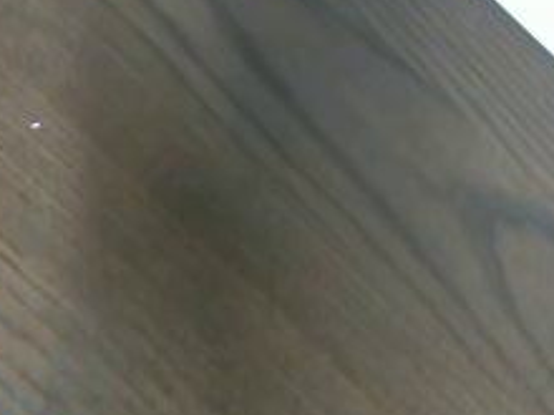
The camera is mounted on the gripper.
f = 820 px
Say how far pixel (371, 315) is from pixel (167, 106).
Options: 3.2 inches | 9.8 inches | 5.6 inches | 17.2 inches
5.6 inches
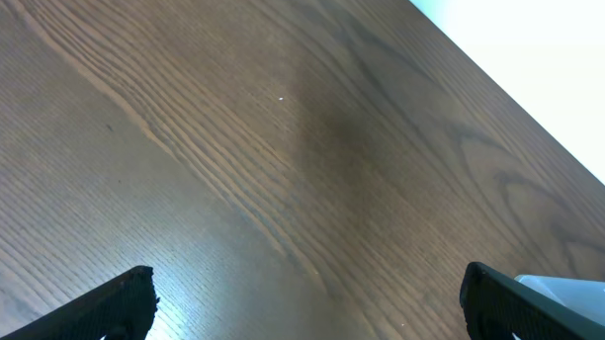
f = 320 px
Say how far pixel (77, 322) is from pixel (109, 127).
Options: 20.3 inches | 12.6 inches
12.6 inches
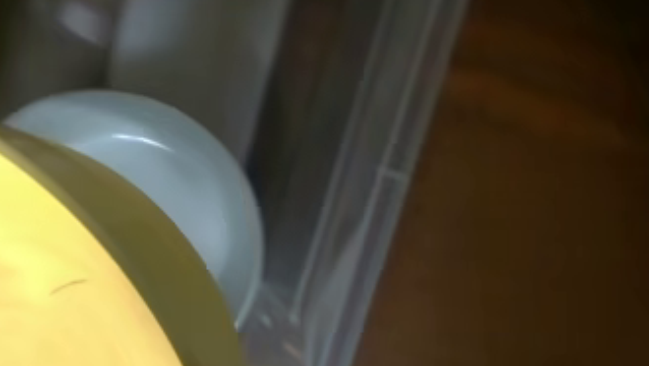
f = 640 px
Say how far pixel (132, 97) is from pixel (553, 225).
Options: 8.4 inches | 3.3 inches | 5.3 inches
8.4 inches
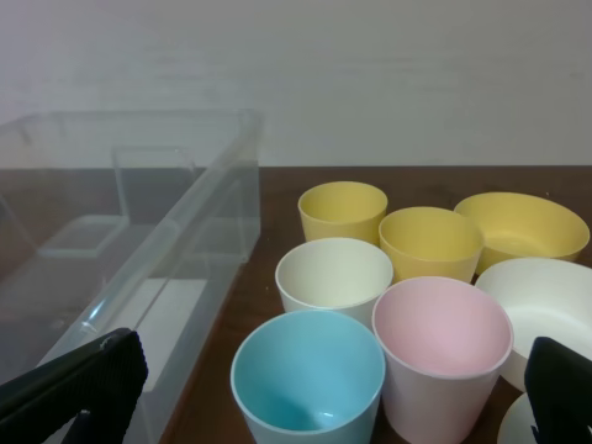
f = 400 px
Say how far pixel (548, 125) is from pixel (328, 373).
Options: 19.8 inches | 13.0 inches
19.8 inches
